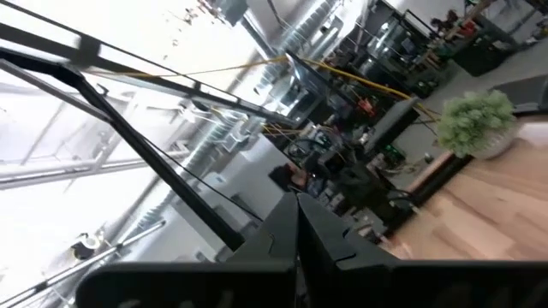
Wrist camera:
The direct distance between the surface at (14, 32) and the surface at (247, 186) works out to 4.63 m.
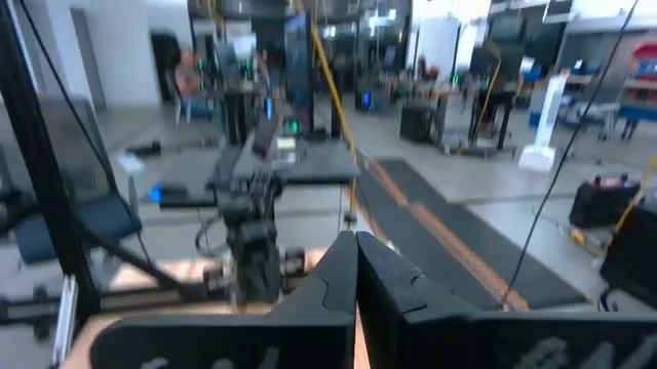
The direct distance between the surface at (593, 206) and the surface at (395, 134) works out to 3.31 m.
